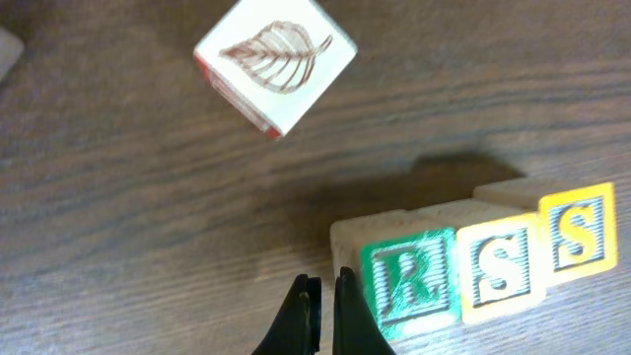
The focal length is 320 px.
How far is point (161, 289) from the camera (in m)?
0.108
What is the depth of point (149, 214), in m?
0.105
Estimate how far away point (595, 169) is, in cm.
14.5
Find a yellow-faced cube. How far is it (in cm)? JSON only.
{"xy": [503, 282], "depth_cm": 10.0}
